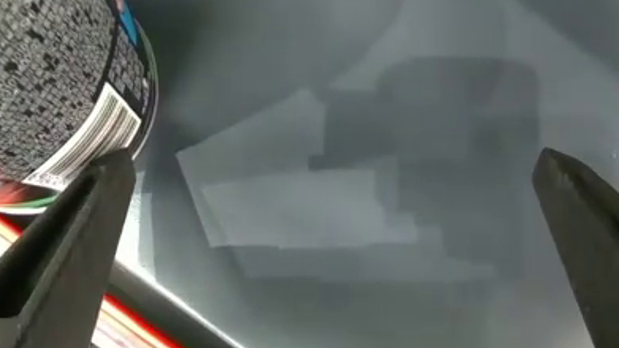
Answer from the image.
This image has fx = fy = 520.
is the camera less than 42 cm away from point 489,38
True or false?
True
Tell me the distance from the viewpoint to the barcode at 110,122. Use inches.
About 4.6 in
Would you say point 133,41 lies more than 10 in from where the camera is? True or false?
False
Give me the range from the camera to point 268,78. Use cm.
About 15.8 cm
